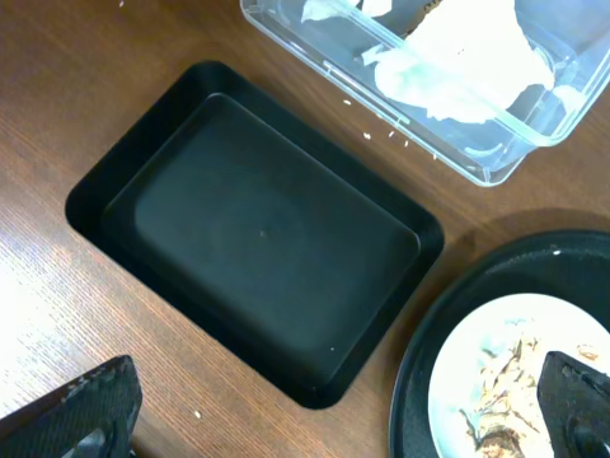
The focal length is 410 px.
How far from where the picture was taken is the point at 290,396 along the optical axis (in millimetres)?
328

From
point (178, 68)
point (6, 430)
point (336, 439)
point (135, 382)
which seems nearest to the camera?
point (6, 430)

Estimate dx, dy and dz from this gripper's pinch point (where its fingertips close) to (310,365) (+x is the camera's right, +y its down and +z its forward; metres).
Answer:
(-0.002, 0.083, 0.260)

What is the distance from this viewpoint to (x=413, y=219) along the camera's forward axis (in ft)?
1.207

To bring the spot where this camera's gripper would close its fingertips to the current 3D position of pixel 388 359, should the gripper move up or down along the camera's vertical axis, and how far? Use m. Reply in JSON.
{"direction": "down", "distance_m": 0.081}

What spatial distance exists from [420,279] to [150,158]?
269 millimetres

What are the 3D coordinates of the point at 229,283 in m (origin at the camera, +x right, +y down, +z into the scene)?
(-0.065, 0.048, 0.371)

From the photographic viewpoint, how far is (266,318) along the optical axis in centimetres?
36.4

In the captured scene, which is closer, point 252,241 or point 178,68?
point 252,241

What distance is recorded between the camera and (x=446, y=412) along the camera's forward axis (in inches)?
13.25

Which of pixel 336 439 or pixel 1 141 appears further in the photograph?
pixel 1 141

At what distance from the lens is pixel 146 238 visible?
380 millimetres

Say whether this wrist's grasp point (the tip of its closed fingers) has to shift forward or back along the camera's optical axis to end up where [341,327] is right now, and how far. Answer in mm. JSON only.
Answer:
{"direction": "forward", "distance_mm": 267}

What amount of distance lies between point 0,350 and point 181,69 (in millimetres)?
293

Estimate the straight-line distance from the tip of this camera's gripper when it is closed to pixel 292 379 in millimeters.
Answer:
274

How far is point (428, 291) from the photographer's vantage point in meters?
0.368

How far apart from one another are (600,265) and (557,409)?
0.367 meters

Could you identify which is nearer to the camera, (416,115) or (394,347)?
(394,347)

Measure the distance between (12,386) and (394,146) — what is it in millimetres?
388

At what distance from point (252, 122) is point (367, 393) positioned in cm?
27.0

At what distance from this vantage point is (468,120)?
36.9 centimetres

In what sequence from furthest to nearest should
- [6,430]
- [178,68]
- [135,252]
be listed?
[178,68]
[135,252]
[6,430]

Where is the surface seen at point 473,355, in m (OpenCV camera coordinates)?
(0.147, 0.110, 0.346)

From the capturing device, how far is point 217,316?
1.198ft

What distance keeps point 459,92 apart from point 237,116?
0.206 m

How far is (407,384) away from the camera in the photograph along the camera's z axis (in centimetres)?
34.0

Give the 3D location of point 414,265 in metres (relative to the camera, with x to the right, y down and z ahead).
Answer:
(0.101, 0.033, 0.370)
